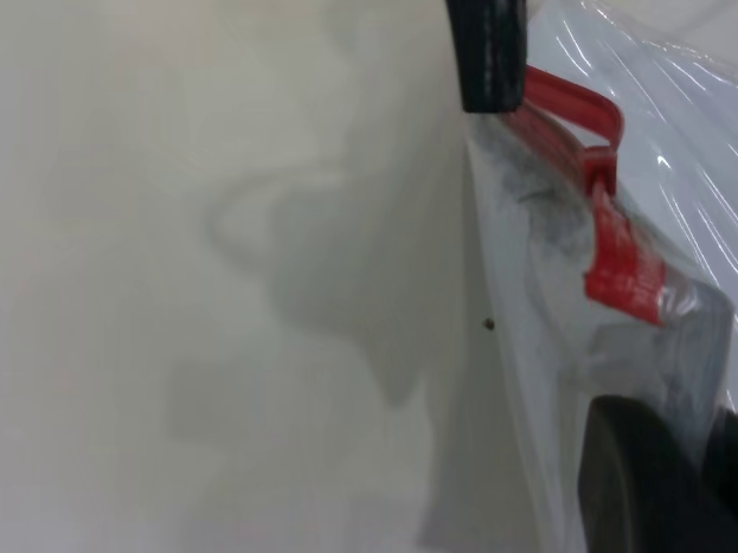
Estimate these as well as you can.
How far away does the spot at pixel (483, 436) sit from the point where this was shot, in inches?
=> Somewhere near 10.3 in.
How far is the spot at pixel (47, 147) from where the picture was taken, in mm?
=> Maybe 337 mm.
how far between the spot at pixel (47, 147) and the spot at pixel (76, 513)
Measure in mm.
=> Approximately 168 mm.
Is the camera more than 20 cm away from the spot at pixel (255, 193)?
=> Yes.
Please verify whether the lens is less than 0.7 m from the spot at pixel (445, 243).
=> Yes.
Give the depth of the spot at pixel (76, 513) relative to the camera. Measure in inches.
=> Estimated at 10.3 in.
